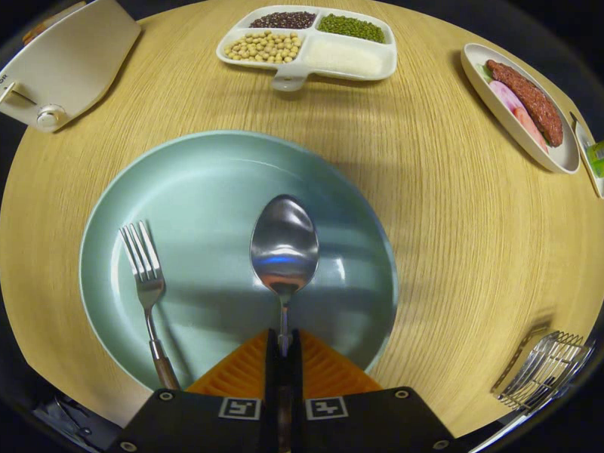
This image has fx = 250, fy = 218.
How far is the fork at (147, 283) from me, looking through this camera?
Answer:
around 6 in
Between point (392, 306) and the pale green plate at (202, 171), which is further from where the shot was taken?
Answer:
the pale green plate at (202, 171)
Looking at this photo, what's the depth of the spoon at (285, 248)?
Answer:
around 5 in
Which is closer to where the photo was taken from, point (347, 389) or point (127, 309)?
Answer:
point (347, 389)
